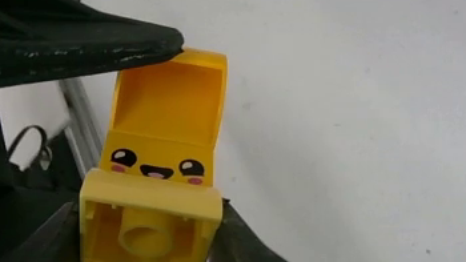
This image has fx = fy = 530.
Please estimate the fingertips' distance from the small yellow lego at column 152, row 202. That's about 2.4 centimetres.
